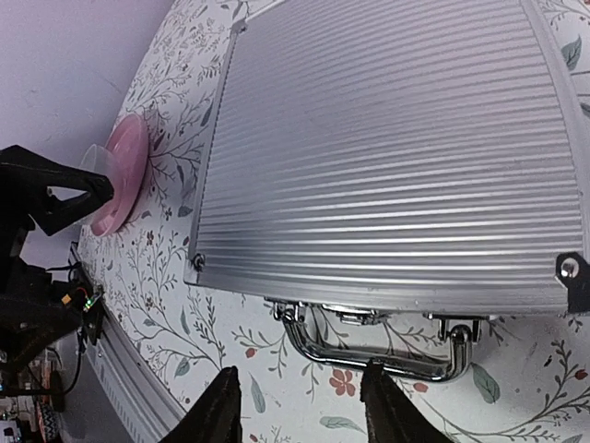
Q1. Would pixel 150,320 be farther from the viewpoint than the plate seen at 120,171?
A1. nope

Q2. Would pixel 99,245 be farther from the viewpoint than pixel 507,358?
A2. yep

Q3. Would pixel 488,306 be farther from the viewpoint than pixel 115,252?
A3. nope

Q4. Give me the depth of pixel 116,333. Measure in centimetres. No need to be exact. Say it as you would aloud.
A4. thirty-seven centimetres

